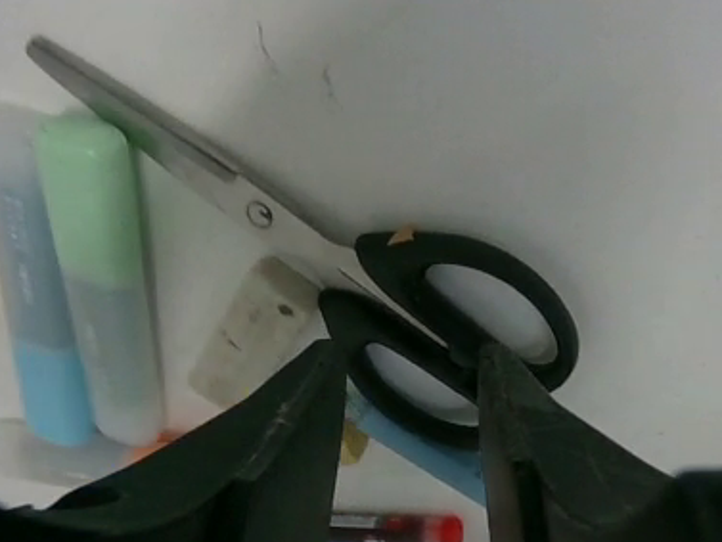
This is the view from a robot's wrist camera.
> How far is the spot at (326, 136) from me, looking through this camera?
7.0 inches
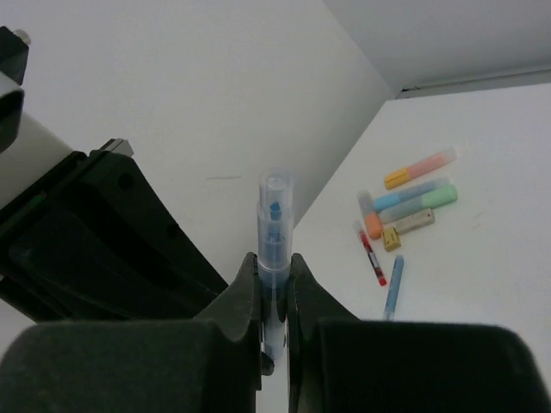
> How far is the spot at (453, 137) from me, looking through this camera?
20.7 inches
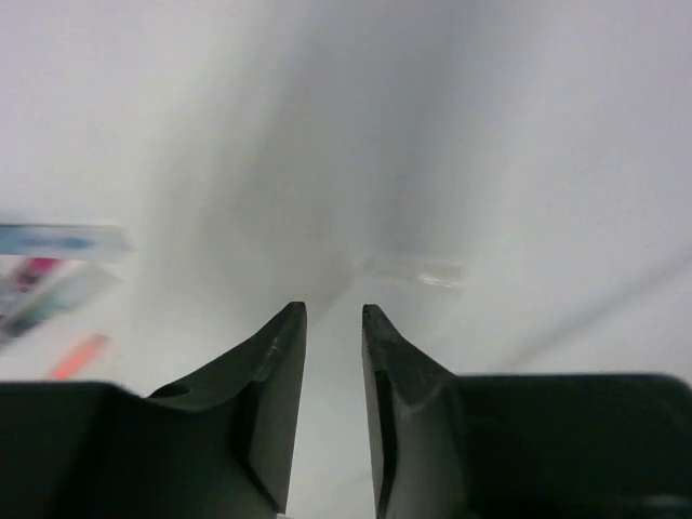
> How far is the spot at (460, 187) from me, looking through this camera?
5.1 inches
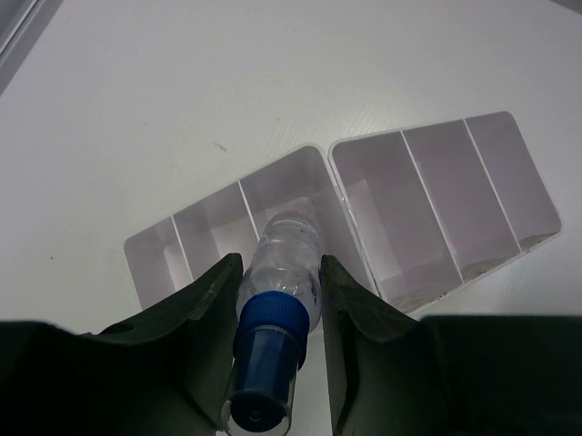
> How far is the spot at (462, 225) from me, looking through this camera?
10.8 inches
